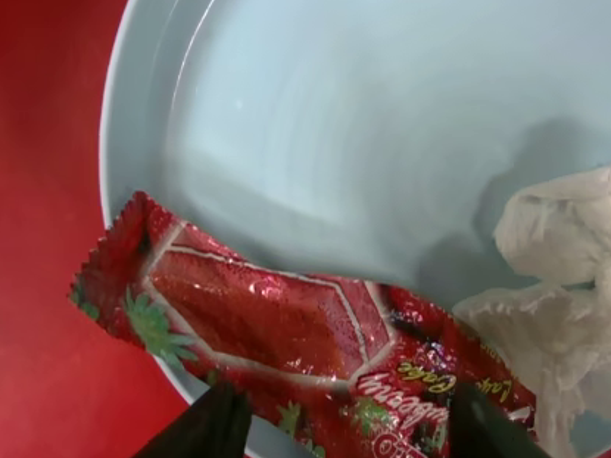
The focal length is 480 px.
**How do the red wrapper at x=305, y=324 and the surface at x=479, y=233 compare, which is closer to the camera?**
red wrapper at x=305, y=324

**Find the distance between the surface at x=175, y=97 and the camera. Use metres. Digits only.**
0.123

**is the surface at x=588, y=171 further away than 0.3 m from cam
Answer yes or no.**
no

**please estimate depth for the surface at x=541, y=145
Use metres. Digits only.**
0.136

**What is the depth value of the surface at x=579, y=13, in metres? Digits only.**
0.129

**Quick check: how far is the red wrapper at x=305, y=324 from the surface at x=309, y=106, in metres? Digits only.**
0.056

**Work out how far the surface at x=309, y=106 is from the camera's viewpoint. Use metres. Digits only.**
0.125

